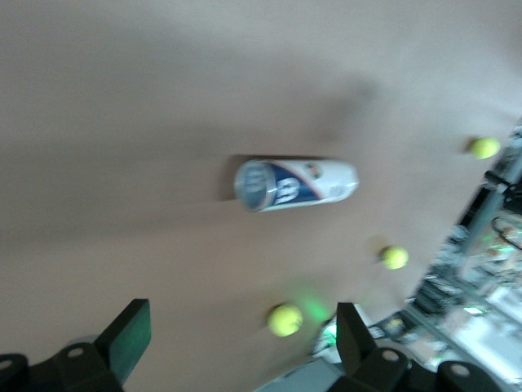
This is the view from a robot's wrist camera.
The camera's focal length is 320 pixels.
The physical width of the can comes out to 6.8 cm.
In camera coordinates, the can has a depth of 42.7 cm.
